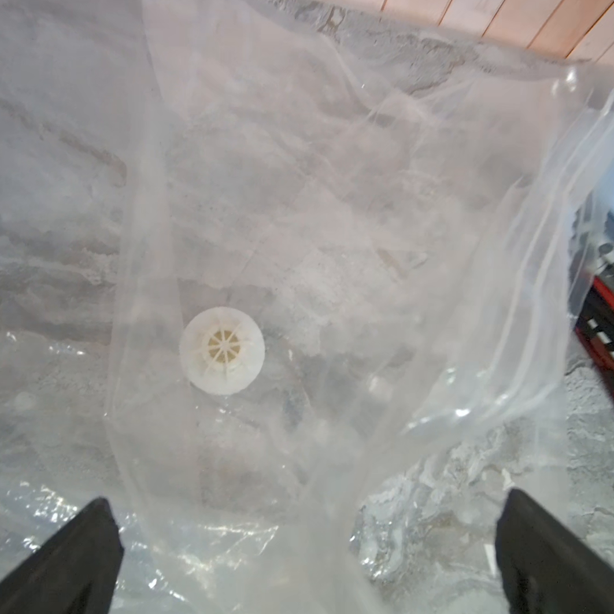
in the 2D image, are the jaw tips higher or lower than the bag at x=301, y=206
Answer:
Lower.
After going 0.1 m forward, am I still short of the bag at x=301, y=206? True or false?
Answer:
True.
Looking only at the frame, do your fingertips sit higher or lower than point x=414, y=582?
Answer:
Higher.
